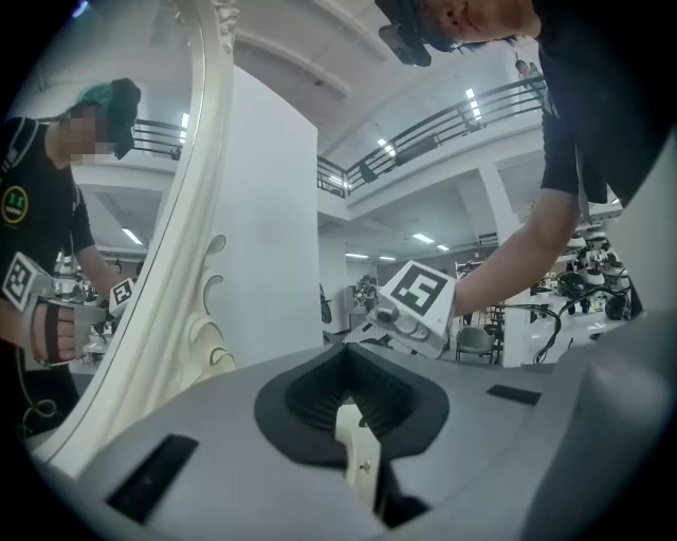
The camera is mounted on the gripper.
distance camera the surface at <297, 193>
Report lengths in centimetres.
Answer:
about 65.0cm
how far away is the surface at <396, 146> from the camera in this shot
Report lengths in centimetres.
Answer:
about 257.8cm
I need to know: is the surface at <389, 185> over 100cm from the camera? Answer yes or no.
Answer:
yes
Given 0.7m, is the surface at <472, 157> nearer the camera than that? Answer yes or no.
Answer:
no
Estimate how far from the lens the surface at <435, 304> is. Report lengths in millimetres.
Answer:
about 162mm
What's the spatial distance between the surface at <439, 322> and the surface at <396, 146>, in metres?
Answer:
about 3.576m
